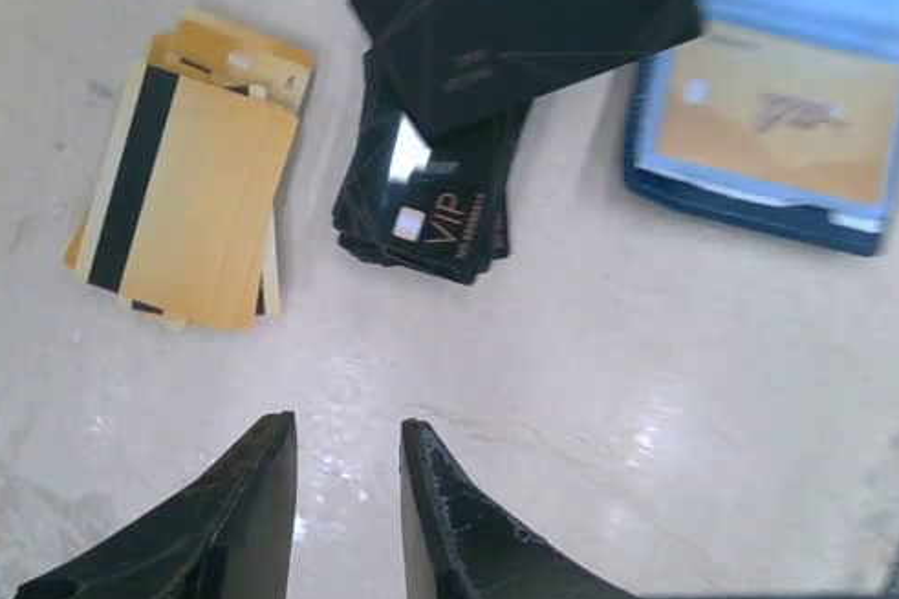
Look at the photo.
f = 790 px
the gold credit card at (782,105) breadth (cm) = 5.4
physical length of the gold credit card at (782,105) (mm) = 85
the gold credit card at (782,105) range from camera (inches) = 11.2
